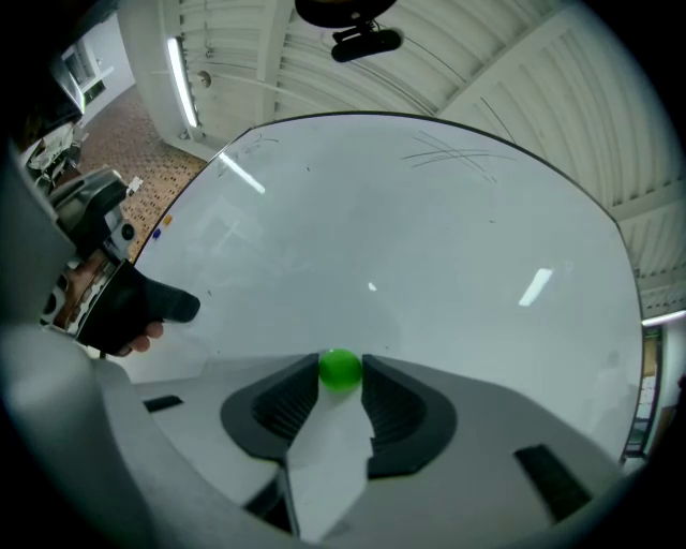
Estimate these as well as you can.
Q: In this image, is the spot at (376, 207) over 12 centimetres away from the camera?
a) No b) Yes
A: b) Yes
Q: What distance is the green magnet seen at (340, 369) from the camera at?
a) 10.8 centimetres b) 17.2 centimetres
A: a) 10.8 centimetres
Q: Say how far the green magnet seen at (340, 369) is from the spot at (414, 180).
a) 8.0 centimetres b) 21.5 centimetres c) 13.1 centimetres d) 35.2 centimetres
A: b) 21.5 centimetres
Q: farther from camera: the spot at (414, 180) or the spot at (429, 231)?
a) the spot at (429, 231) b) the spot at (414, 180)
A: b) the spot at (414, 180)
